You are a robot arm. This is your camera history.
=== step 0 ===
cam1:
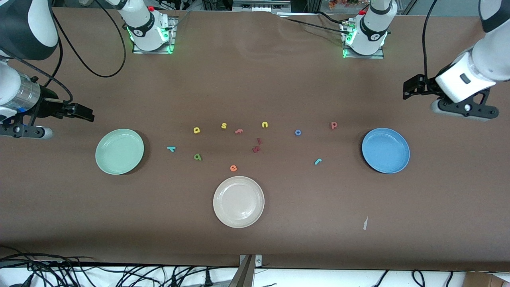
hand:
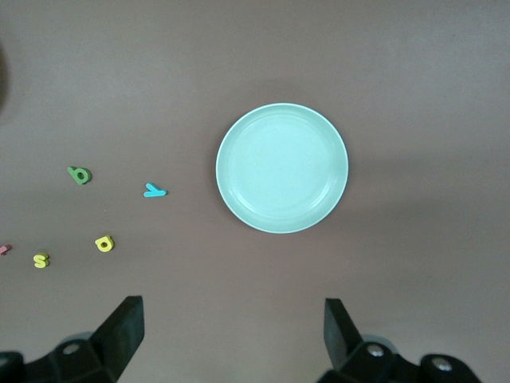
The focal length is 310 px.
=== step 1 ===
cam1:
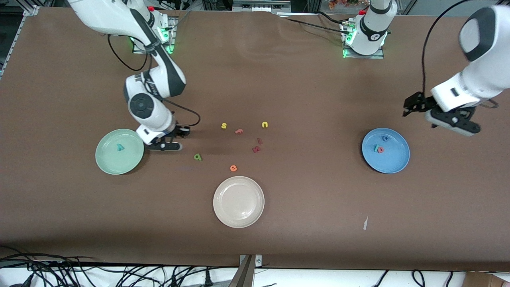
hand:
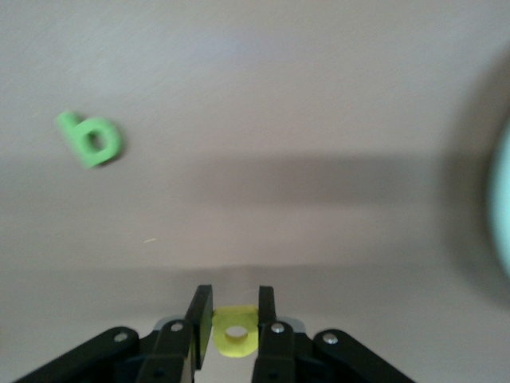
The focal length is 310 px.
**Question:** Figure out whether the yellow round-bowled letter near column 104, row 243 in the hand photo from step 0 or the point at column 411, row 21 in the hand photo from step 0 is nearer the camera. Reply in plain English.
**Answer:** It looks like the point at column 411, row 21 in the hand photo from step 0 is nearer.

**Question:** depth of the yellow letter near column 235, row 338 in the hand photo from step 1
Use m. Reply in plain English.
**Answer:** 0.145 meters or so.

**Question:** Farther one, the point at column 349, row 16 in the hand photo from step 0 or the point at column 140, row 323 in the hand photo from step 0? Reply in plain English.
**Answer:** Looks like the point at column 349, row 16 in the hand photo from step 0.

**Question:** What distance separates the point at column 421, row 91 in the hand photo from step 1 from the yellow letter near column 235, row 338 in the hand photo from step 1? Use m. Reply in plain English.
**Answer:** My estimate is 0.164 meters.

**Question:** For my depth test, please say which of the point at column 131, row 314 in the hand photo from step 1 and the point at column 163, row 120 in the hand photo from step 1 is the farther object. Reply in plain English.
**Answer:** It's the point at column 131, row 314 in the hand photo from step 1.

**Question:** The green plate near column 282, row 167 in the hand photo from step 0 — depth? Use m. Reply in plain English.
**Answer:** Around 0.483 meters.

